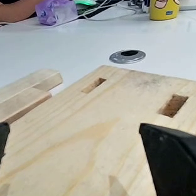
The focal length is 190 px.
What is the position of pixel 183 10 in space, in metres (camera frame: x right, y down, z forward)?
(0.232, -0.238, 0.607)

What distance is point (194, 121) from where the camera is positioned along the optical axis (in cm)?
15.5

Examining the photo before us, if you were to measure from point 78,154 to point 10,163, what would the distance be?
0.050m

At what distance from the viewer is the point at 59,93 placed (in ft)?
0.688

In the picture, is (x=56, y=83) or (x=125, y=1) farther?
(x=125, y=1)

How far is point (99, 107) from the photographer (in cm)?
18.1

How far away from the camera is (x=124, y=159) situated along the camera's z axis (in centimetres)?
12.6

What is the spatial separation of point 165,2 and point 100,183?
1.720ft

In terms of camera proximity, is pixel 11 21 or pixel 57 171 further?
pixel 11 21

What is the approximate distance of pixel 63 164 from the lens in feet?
0.410

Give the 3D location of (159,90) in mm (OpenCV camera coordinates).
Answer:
(57, -6, 197)

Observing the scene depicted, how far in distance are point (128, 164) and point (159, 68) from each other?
8.06 inches

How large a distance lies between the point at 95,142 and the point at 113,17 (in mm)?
593

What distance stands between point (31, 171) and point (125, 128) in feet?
0.259

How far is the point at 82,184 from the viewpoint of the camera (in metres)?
0.111

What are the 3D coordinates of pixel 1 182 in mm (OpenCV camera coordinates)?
(-64, 56, 114)

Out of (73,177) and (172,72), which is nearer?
(73,177)

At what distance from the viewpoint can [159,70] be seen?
29.1 centimetres

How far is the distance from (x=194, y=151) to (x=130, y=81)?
0.516 feet

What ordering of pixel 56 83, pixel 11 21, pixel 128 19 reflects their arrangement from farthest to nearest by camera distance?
pixel 11 21
pixel 128 19
pixel 56 83

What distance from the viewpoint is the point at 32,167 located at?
0.123 metres

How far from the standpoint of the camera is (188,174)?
2.47 inches

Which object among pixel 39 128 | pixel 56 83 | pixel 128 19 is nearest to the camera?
pixel 39 128
